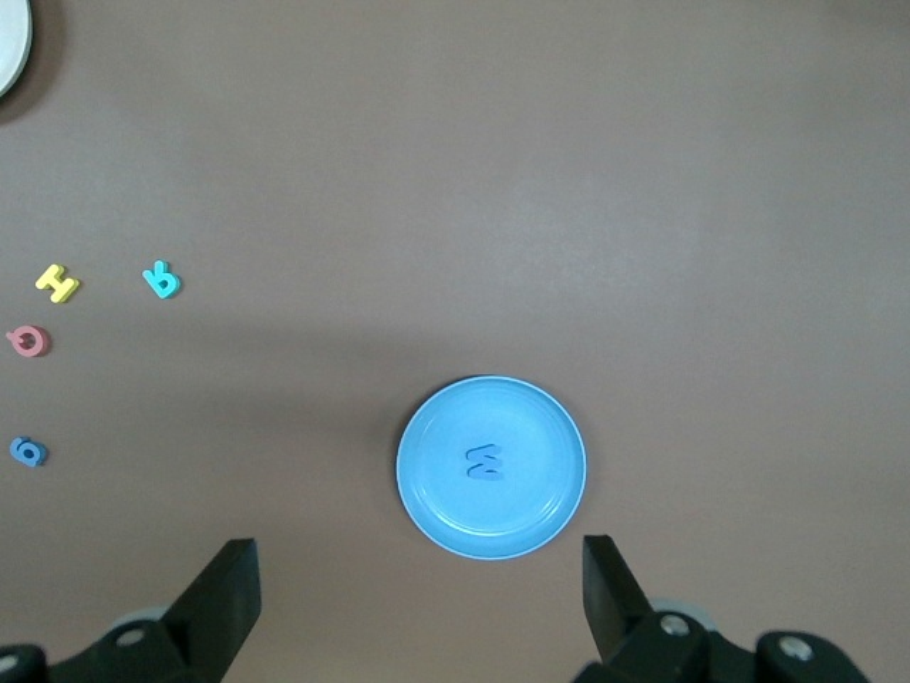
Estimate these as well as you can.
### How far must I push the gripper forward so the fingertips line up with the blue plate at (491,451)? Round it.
41 centimeters.

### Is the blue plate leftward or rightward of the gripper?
Right.

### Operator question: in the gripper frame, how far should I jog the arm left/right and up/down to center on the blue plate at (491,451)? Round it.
Right 5 centimeters, then down 10 centimeters.

